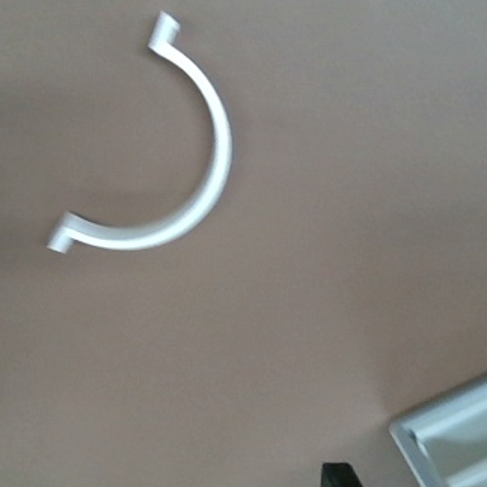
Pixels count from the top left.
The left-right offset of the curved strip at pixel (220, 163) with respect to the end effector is 3 centimeters to the right.
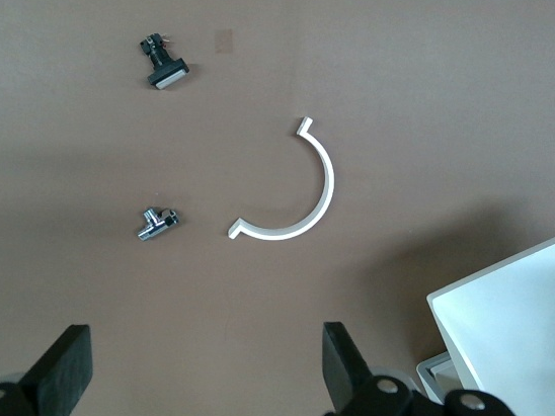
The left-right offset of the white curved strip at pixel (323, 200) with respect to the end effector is 13 centimeters to the right.
